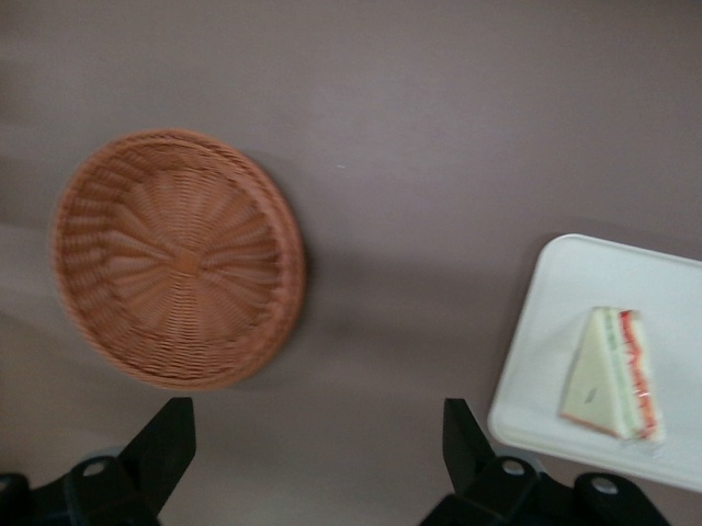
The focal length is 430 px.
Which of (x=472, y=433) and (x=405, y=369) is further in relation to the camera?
(x=405, y=369)

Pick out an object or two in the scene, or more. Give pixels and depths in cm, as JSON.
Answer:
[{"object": "reddish-brown wicker basket", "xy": [176, 258], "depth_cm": 50.8}, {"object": "sandwich", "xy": [614, 375], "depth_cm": 43.3}, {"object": "cream tray", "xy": [548, 362], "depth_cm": 50.4}]

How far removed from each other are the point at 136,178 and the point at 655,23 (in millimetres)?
579

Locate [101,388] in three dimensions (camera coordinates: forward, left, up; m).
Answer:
(0.568, 0.339, -0.161)

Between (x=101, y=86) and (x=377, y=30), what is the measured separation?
32.5 centimetres

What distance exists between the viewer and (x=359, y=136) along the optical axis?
477mm

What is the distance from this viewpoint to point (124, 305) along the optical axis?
526mm

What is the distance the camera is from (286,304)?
465 mm

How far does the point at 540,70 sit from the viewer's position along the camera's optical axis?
44.8cm

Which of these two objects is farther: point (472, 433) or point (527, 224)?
point (527, 224)

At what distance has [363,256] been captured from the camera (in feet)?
1.646

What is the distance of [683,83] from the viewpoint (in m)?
0.439

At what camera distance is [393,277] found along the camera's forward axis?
1.652 feet

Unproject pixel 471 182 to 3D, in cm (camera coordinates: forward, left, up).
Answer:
(47.5, -13.1, 9.7)

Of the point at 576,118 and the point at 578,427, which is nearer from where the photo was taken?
the point at 576,118

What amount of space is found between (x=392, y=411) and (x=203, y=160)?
1.227 ft

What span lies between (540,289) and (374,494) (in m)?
0.340

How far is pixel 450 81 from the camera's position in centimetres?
45.8
